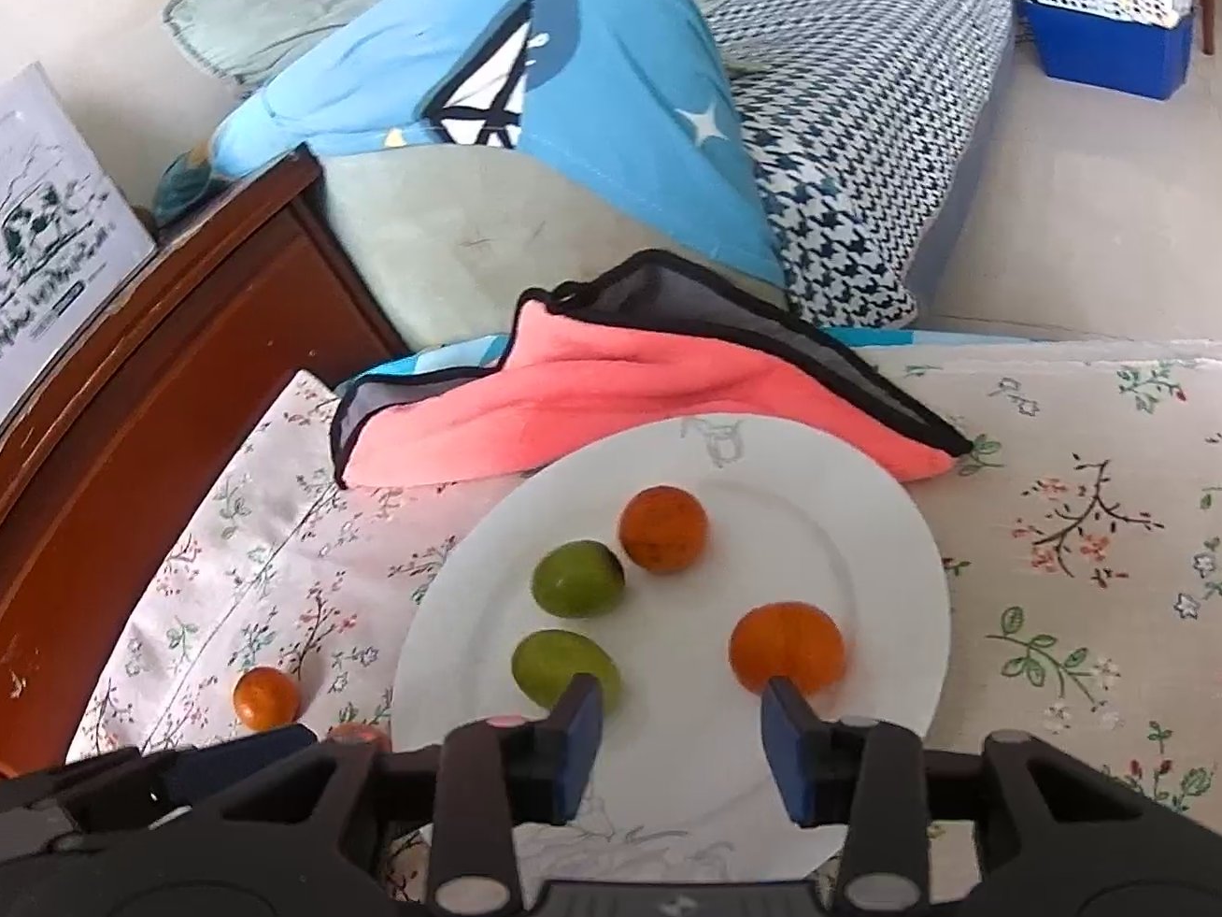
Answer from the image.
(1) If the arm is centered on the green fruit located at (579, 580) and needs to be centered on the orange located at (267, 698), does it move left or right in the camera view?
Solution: Left
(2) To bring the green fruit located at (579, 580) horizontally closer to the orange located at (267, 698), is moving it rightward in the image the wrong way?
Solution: Yes
